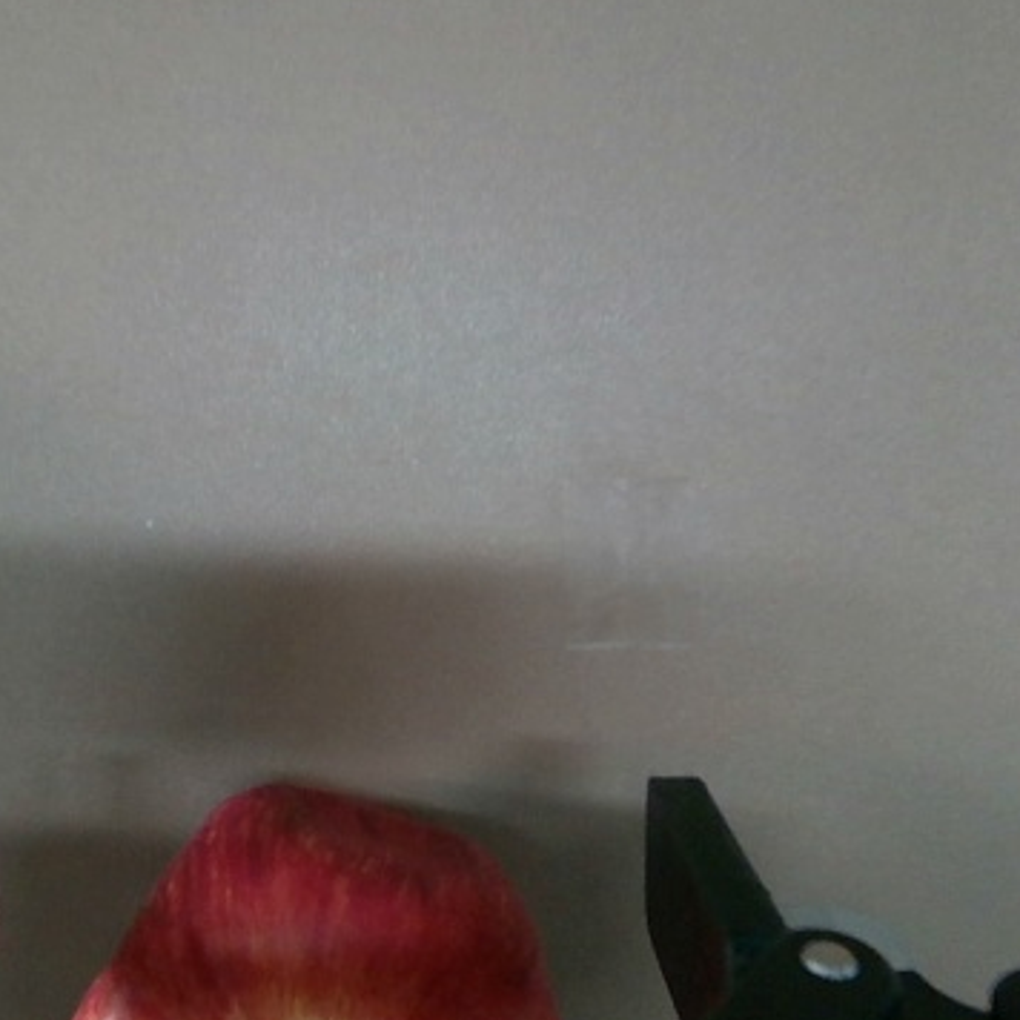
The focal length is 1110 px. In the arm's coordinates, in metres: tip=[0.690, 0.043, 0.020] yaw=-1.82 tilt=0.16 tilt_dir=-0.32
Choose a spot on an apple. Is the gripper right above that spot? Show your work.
Apple: pixel (316, 949)
Going straight down, the gripper lands at: (326, 807)
Offset right in the image ≈ 0.000 m
Offset up in the image ≈ -0.011 m
Image right, in the arm's axes = (cos(yaw), sin(yaw)) = (cos(-1.82), sin(-1.82)) = (-0.247, -0.969)
Image up, in the arm's axes = (-sin(yaw), cos(yaw)) = (0.969, -0.247)
Move = offset right * image right + offset up * image up = 0.000 * (-0.247, -0.969) + (-0.011) * (0.969, -0.247) = (-0.011, 0.003) m
New position = tip + move = (0.690, 0.043) + (-0.011, 0.003) = (0.679, 0.046) m
Distance to move = sqrt((-0.011)^2 + 0.003^2) = 0.011 m
Lined up (within 0.02 m)? 0.011 < 0.02, so yes
